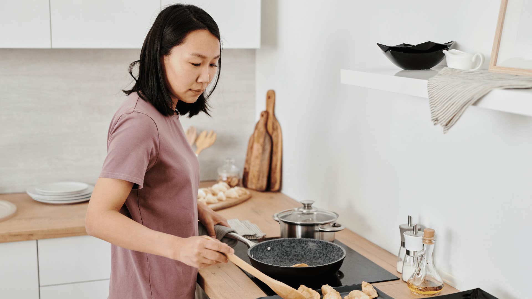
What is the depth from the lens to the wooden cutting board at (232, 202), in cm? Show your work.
Edge pixels: (211, 208), (251, 196)
Physical size across the view ≈ 18.4 cm
Size in the image = √((251 - 211)² + (208 - 196)²) = 42 px
Focal length ≈ 500 px
Distance from the camera = focal length · physical size / size in the image = 500 · 18.4 / 42 = 219.0 cm
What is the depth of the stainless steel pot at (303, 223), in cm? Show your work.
Edge pixels: (274, 219), (341, 224)
Physical size across the view ≈ 22.2 cm
Size in the image = √((341 - 274)² + (224 - 219)²) = 67 px
Distance from the camera = focal length · physical size / size in the image = 500 · 22.2 / 67 = 165.7 cm
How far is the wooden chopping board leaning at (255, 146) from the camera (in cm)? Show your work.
Edge pixels: (264, 110), (253, 189)
Physical size across the view ≈ 38.6 cm
Size in the image = √((264 - 253)² + (189 - 110)²) = 80 px
Distance from the camera = focal length · physical size / size in the image = 500 · 38.6 / 80 = 241.2 cm
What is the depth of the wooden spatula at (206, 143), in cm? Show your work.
Edge pixels: (195, 151), (216, 136)
Physical size across the view ≈ 13.3 cm
Size in the image = √((216 - 195)² + (151 - 136)²) = 26 px
Distance from the camera = focal length · physical size / size in the image = 500 · 13.3 / 26 = 255.8 cm
